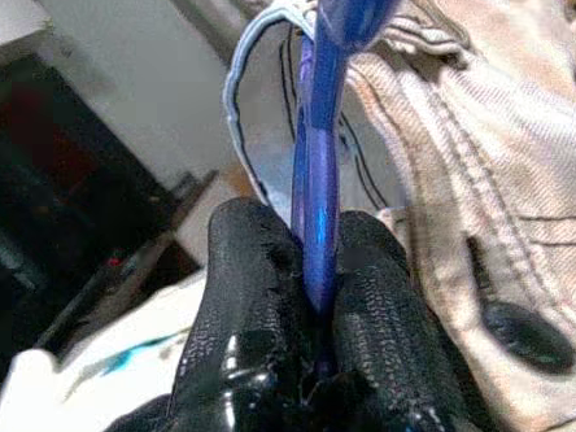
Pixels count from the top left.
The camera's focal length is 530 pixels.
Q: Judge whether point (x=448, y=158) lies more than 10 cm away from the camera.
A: yes
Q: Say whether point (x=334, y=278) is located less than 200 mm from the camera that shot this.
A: yes
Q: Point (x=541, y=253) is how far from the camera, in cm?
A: Point (x=541, y=253) sits about 12.8 cm away.
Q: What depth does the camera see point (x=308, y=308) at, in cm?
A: It's roughly 7.2 cm from the lens.
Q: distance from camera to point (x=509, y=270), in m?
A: The camera is 0.126 m from point (x=509, y=270).
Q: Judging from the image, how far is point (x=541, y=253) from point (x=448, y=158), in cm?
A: The distance is about 3.2 cm.
